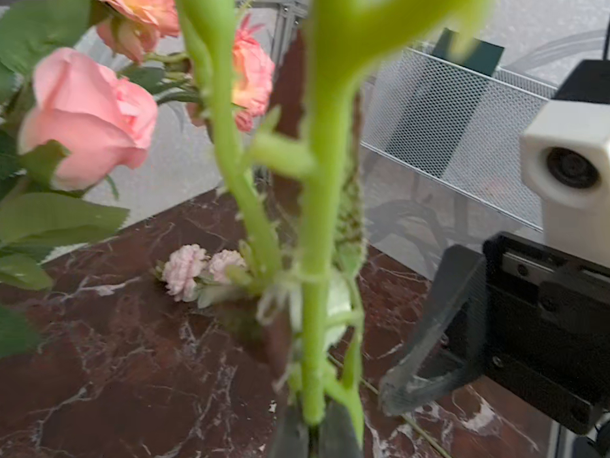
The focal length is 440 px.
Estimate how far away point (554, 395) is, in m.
0.199
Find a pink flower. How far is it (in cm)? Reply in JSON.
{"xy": [93, 111], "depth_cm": 18.2}
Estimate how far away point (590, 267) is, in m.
0.189
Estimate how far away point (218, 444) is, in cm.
49.7
